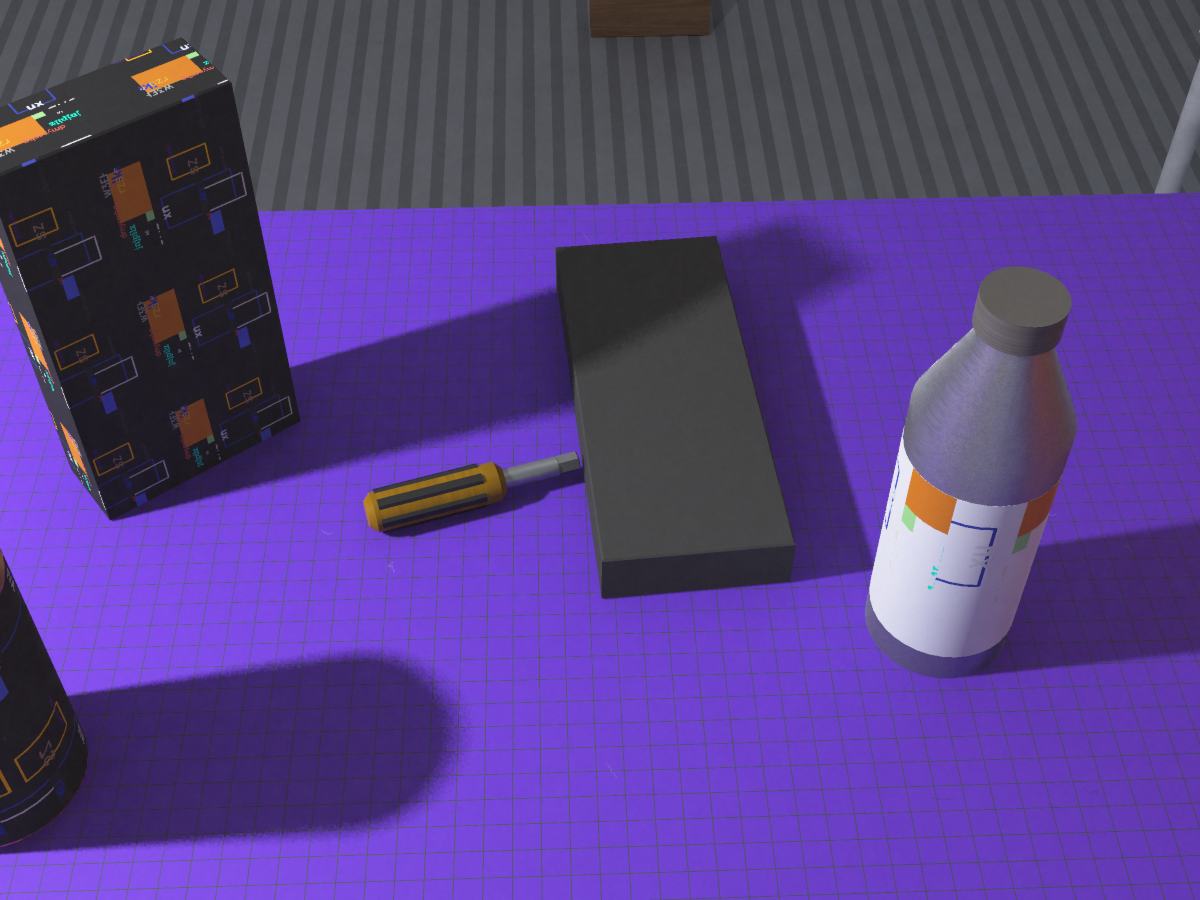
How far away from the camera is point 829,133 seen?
2.353 meters

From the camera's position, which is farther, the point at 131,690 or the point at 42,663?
the point at 131,690

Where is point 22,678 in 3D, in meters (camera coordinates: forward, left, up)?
(0.522, 0.196, -0.078)

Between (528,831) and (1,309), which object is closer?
(528,831)

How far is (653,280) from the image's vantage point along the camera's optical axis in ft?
2.433

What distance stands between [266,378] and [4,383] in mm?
143

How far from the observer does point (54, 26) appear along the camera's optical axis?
2.547m

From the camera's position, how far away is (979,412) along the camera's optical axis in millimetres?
521

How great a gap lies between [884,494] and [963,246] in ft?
0.597

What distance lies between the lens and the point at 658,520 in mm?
639

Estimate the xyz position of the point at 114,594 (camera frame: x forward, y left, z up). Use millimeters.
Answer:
(645, 204, -61)

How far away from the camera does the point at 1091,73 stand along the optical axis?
8.085 ft

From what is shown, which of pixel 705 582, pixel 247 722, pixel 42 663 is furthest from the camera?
pixel 705 582

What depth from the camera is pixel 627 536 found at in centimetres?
63.4

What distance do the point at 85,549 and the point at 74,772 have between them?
0.121 m

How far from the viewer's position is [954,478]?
0.536 meters

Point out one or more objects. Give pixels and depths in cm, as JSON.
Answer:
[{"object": "box", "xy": [669, 421], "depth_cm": 67.8}, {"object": "screwdriver", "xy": [455, 491], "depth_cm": 66.3}]

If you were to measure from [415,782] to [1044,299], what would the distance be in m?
0.291
